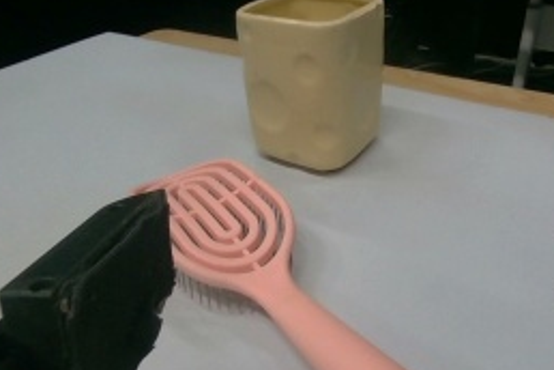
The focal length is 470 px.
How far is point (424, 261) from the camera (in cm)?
26.8
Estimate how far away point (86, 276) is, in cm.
6.5
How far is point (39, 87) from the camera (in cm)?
51.3
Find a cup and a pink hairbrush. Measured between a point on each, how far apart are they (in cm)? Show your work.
Cup: pixel (308, 29), depth ≈ 28.1 cm
Pink hairbrush: pixel (230, 214), depth ≈ 26.2 cm
Difference across the image ≈ 11.8 cm
Depth difference = 28.1 − 26.2 = 1.9 cm
Distance = √(difference across the image² + depth difference²) = √(11.8² + 1.9²) = 12.0 cm
